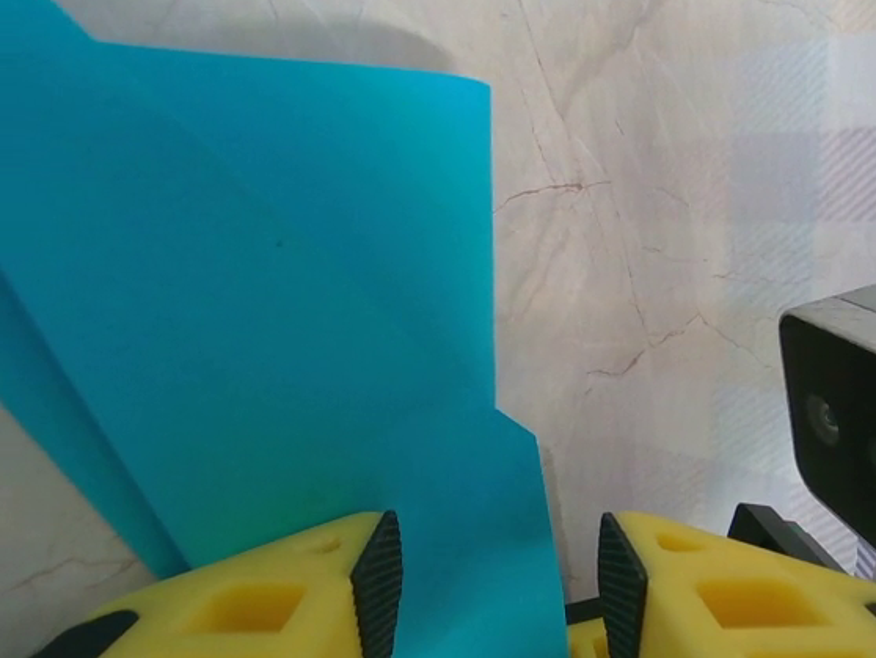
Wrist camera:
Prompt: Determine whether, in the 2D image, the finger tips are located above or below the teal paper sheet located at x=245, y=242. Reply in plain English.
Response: In the 2D image, the finger tips are below the teal paper sheet located at x=245, y=242.

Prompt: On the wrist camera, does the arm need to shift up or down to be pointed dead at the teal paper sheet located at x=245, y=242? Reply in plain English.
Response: The answer is up.

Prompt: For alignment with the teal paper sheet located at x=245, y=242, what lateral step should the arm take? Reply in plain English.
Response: 0.030 m left, roughly.

